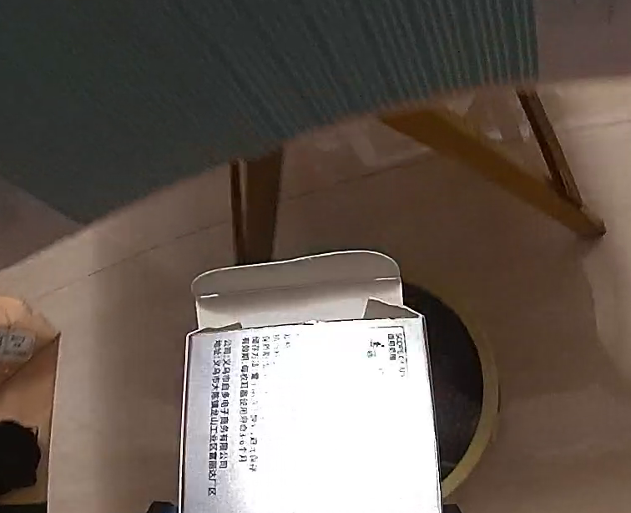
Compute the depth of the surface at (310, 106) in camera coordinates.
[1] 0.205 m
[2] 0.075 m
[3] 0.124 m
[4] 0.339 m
1
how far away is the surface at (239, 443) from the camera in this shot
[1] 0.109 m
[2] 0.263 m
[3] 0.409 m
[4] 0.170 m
1
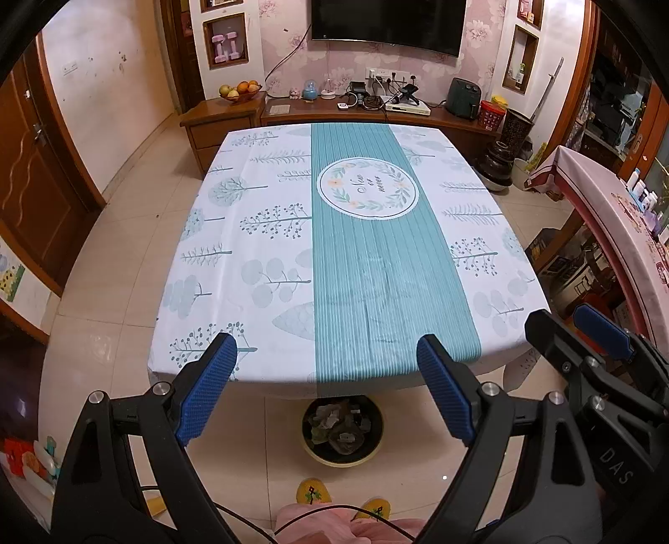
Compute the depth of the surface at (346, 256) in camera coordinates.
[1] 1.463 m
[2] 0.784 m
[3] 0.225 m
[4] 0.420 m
4
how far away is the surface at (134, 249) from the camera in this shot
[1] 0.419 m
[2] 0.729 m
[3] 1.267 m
3
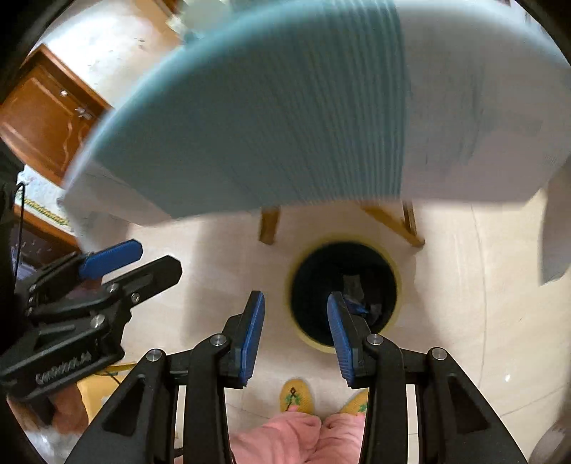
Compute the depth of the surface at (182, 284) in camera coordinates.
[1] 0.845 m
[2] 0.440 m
1
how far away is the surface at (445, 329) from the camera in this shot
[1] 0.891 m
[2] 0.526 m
2
